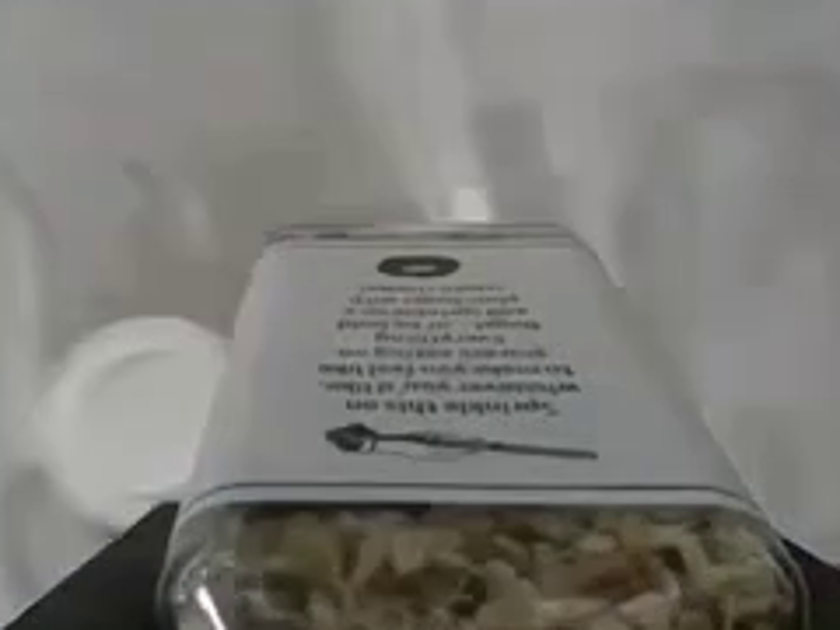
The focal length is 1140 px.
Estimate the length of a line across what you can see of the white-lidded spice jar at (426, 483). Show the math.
True size ≈ 4.0 cm
Endpoints: (186, 494), (731, 470)
Size in pixels = √((731 - 186)² + (494 - 470)²) = 546 px
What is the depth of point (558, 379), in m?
0.09
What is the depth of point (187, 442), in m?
0.23
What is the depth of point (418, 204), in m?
0.35
